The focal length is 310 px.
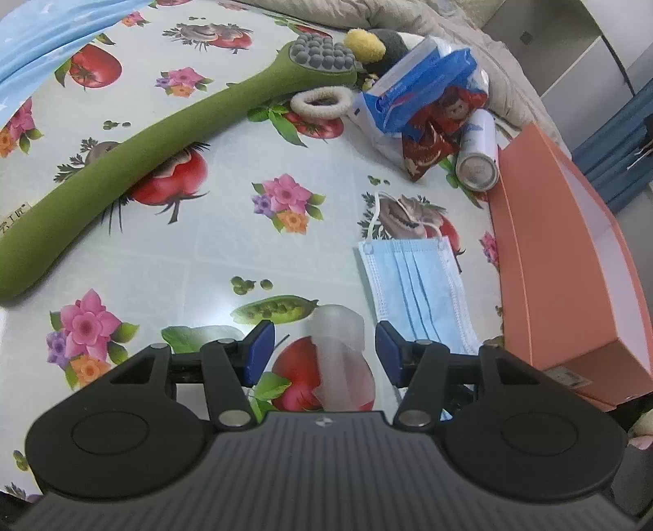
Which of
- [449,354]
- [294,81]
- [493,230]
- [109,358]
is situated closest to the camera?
[449,354]

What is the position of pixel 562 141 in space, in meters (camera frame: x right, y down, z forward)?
(0.889, -0.432, 0.826)

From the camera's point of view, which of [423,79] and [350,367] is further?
[423,79]

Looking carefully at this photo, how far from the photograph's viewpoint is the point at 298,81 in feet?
0.931

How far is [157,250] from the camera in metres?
0.170

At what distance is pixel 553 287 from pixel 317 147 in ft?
0.855

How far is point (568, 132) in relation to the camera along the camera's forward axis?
1.605 m

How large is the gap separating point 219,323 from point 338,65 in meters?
0.303

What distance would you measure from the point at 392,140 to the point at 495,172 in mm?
161

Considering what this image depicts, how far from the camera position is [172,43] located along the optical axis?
27.1 centimetres

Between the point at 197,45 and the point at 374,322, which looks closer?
the point at 374,322

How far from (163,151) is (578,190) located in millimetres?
583

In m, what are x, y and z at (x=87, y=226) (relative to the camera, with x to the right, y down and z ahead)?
(-0.154, -0.020, 0.153)

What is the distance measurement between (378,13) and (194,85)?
0.422 m

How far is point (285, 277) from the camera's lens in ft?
0.656

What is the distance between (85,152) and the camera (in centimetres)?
17.4

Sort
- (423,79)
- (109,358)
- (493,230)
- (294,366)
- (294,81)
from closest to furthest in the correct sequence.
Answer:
(109,358) → (294,366) → (423,79) → (294,81) → (493,230)

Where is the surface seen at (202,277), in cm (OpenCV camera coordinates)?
(-7.5, 1.3, 17.6)

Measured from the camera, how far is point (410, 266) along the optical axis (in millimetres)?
249

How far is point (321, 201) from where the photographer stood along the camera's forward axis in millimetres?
247

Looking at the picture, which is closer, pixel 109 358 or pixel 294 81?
pixel 109 358

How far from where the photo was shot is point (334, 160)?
27.8cm

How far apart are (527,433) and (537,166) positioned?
0.370 metres
